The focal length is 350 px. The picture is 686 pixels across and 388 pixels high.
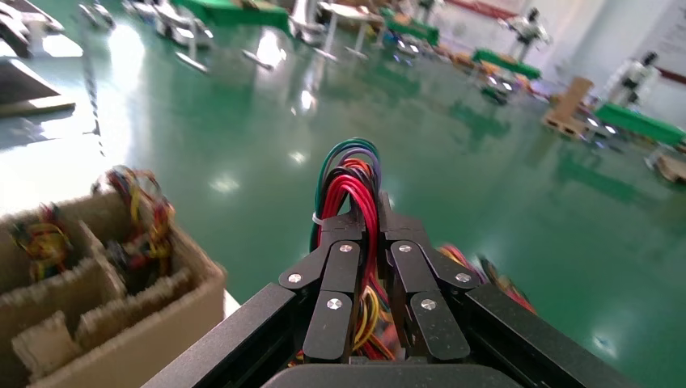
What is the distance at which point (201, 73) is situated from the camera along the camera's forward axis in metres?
3.900

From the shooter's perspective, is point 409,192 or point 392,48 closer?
point 409,192

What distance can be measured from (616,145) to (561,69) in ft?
5.555

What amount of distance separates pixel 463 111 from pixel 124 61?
4470 mm

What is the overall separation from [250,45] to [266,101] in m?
2.137

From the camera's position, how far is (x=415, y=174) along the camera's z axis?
3263mm

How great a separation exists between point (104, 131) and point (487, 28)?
23.029ft

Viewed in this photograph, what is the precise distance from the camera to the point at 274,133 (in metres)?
3.159

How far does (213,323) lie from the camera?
522 millimetres

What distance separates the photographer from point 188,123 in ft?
9.555

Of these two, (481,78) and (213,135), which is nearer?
(213,135)

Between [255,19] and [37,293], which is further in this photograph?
[255,19]

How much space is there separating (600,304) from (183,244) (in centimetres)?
281.7

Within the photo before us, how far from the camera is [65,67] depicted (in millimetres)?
2870

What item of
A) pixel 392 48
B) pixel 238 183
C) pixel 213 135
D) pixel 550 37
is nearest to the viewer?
pixel 238 183

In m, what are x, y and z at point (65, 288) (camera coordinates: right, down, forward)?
(-0.372, 0.121, 0.464)

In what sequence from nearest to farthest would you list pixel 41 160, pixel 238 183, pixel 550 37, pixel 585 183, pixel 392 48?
1. pixel 41 160
2. pixel 238 183
3. pixel 585 183
4. pixel 550 37
5. pixel 392 48

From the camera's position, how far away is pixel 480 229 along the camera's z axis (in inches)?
109.30

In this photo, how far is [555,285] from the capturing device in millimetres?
2431

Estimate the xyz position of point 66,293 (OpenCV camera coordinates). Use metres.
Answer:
(-0.372, 0.128, 0.465)

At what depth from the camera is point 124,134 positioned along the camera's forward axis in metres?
2.528

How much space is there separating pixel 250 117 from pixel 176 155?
97.2 centimetres

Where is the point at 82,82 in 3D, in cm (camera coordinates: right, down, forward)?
(-206.6, -90.9, 273.5)
